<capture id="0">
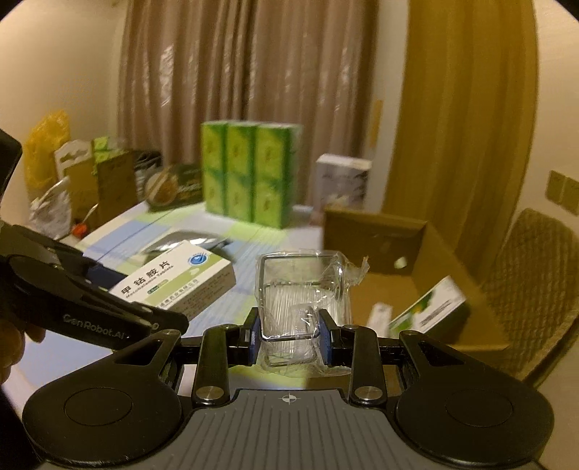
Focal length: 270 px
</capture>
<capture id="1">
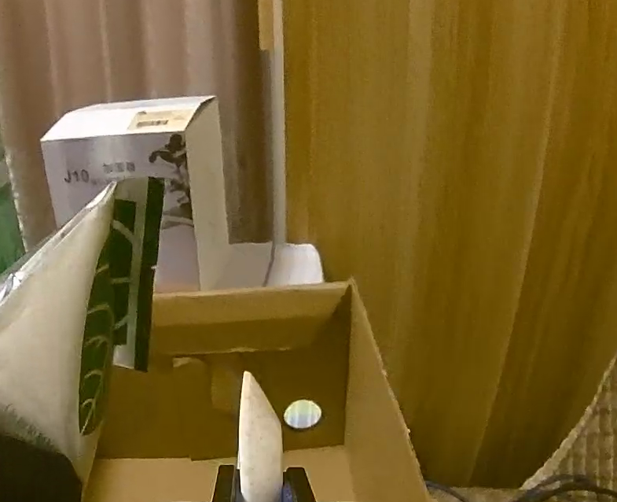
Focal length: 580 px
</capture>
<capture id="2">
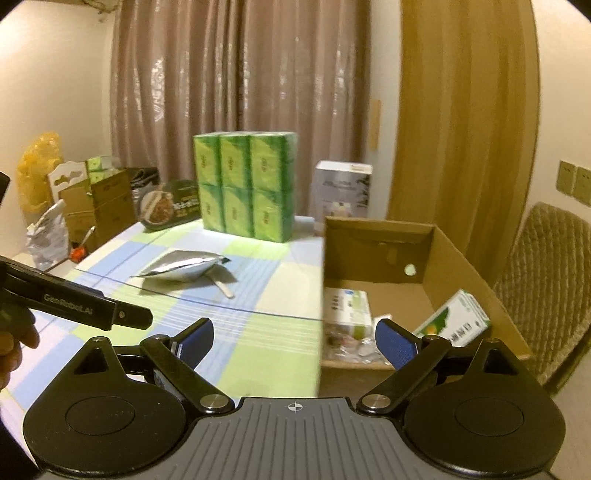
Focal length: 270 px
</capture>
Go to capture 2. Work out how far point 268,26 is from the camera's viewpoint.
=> 47.9 inches
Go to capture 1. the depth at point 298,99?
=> 24.0 inches
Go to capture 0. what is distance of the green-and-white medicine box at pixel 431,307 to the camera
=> 12.5 inches
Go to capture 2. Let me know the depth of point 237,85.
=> 54.3 inches
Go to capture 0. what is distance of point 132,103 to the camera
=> 62.2 inches
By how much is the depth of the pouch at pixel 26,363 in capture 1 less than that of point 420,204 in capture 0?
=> 25.7 inches
